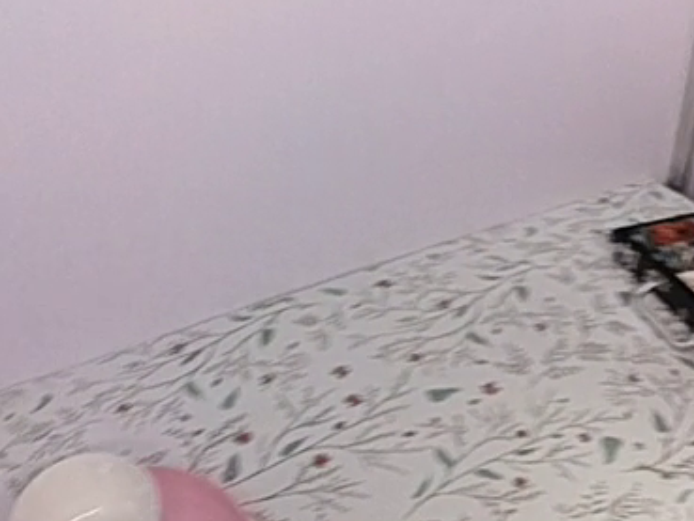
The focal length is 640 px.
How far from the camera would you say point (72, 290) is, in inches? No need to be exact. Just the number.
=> 23
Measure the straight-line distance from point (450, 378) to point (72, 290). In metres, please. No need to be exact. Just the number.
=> 0.37
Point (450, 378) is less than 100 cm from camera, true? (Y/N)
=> Y
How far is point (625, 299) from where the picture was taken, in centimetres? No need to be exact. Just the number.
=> 67
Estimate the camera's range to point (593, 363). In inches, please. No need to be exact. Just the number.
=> 23
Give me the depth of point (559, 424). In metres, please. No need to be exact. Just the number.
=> 0.53
